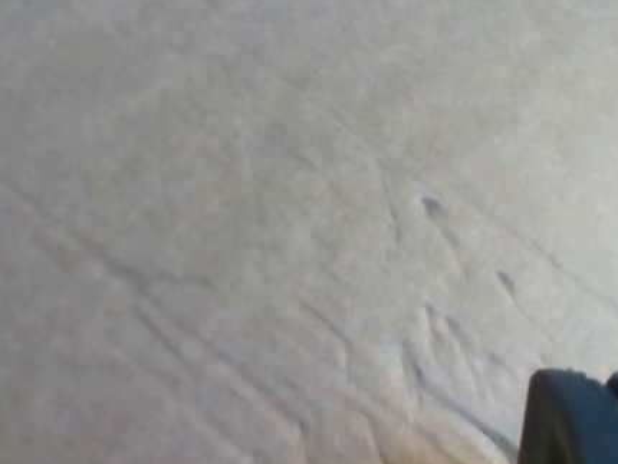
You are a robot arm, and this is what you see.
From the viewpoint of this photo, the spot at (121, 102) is 15.3 cm away.
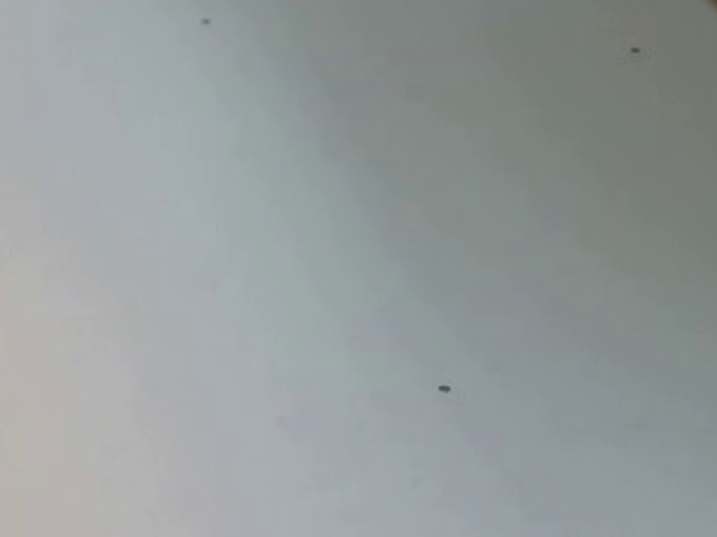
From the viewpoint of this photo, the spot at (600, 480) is 30.1 cm away.
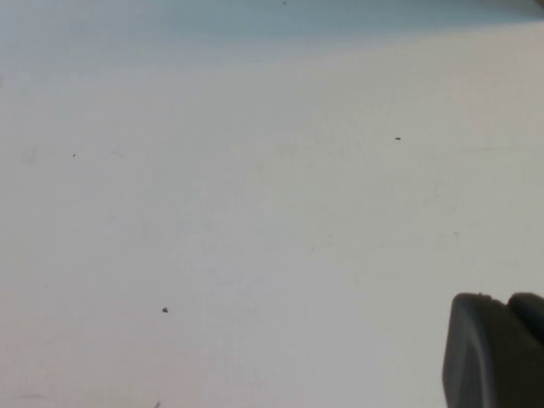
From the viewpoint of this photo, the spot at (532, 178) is 29.0 cm away.
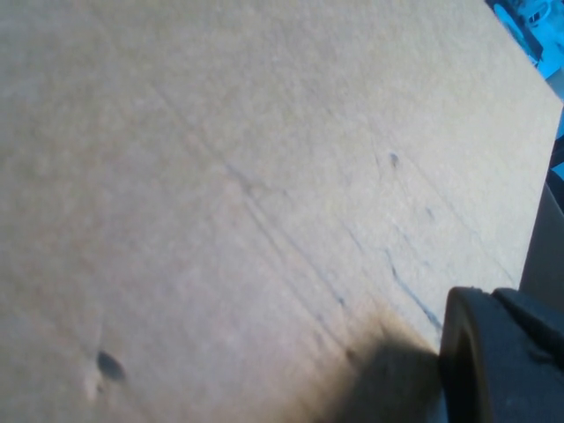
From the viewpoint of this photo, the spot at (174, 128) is 9.6 cm away.
